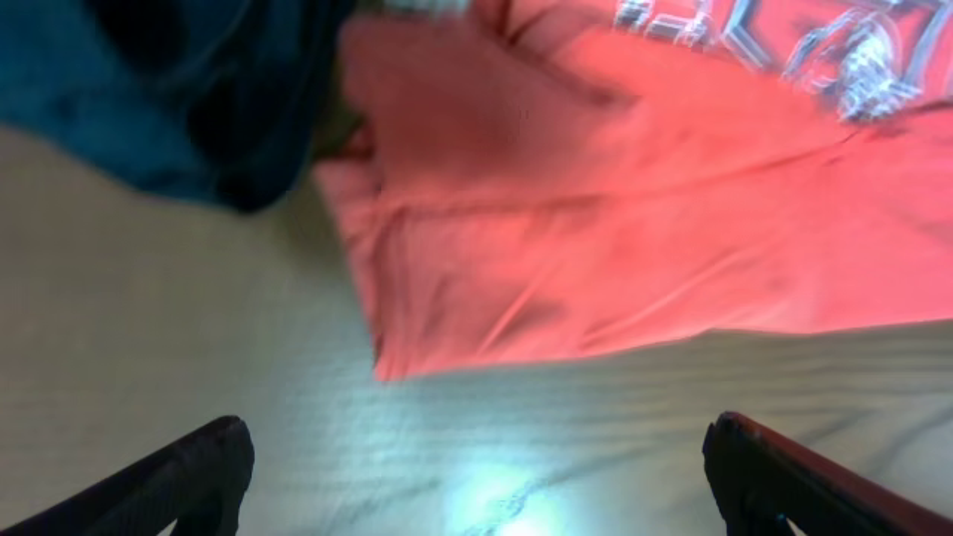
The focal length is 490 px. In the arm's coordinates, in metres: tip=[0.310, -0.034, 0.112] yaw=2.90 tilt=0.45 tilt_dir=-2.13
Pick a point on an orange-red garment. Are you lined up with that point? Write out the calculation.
Orange-red garment: at (603, 192)
Spot straight below the gripper: (435, 334)
Error right in the image: about 0.077 m
Error up in the image: about 0.065 m
Image right, in the arm's axes = (cos(yaw), sin(yaw)) = (cos(2.90), sin(2.90)) = (-0.971, 0.239)
Image up, in the arm's axes = (-sin(yaw), cos(yaw)) = (-0.239, -0.971)
Move = error right * image right + error up * image up = 0.077 * (-0.971, 0.239) + 0.065 * (-0.239, -0.971) = (-0.090, -0.045) m
Target = tip + move = (0.310, -0.034) + (-0.090, -0.045) = (0.220, -0.079) m
Distance to move = sqrt((-0.090)^2 + (-0.045)^2) = 0.101 m
Lined up (within 0.02 m)? 0.101 >= 0.02, so no
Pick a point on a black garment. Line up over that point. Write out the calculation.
Black garment: at (170, 87)
Spot straight below the gripper: (435, 334)
Error right in the image: about -0.079 m
Error up in the image: about 0.081 m
Image right, in the arm's axes = (cos(yaw), sin(yaw)) = (cos(2.90), sin(2.90)) = (-0.971, 0.239)
Image up, in the arm's axes = (-sin(yaw), cos(yaw)) = (-0.239, -0.971)
Move = error right * image right + error up * image up = -0.079 * (-0.971, 0.239) + 0.081 * (-0.239, -0.971) = (0.057, -0.098) m
Target = tip + move = (0.310, -0.034) + (0.057, -0.098) = (0.367, -0.132) m
Distance to move = sqrt(0.057^2 + (-0.098)^2) = 0.113 m
Lined up to begin with (within 0.02 m)? 0.113 >= 0.02, so no
